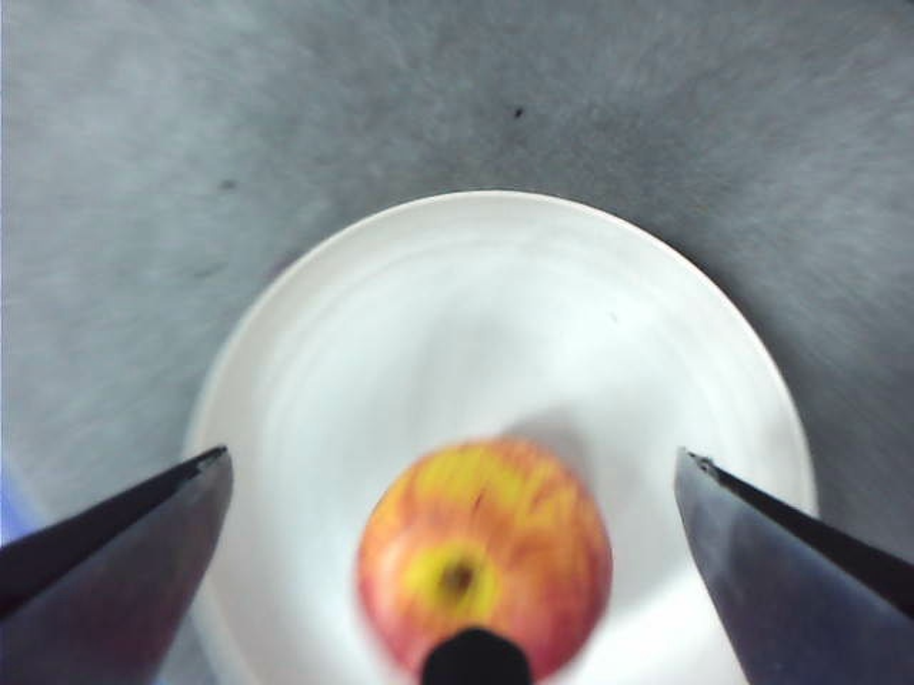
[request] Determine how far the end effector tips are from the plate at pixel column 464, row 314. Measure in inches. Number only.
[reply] 4.1
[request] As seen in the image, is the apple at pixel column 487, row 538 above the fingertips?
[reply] no
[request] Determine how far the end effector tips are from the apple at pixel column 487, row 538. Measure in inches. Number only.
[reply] 1.2
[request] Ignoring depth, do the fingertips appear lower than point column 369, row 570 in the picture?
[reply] no
